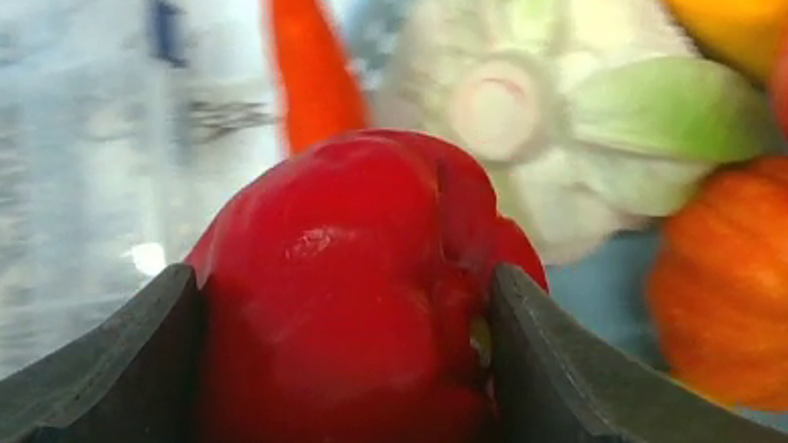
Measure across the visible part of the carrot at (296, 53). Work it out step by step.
Physical size: about 2.2 cm
Opposite edges: (269, 59), (343, 45)
Size in pixels = sqrt((343 - 269)^2 + (59 - 45)^2) = 75 px
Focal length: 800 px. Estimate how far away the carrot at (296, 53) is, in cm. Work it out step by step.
Depth = focal length * physical size / size in pixels = 800 * 2.2 / 75 = 23.5 cm
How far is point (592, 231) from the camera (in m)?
0.26
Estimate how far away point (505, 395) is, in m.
0.13
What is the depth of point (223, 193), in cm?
36.4
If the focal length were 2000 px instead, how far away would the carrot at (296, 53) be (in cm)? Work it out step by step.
Depth = focal length * physical size / size in pixels = 2000 * 2.2 / 75 = 58.7 cm
